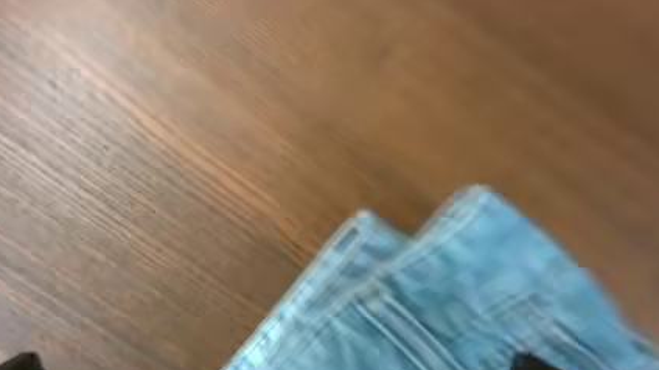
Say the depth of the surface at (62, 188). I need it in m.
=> 0.19 m
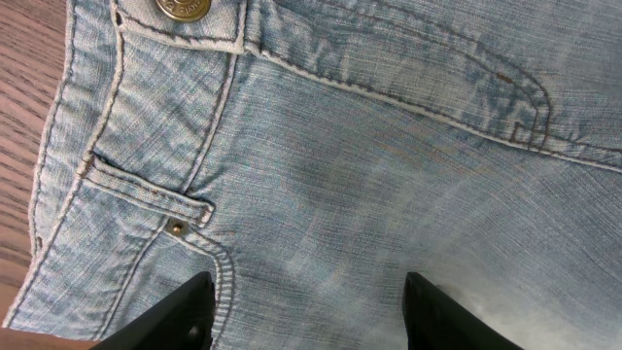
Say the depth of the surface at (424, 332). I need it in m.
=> 0.08 m
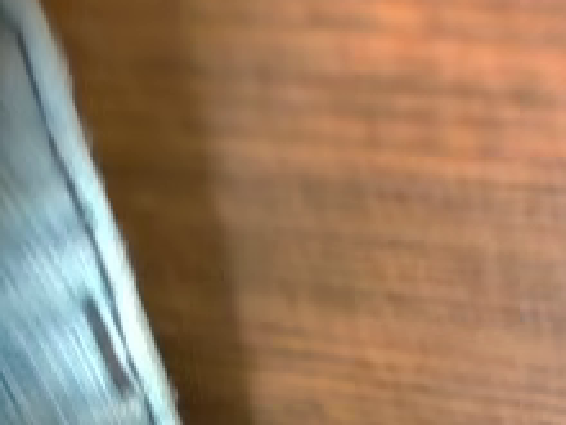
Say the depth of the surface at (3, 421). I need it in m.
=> 0.09 m
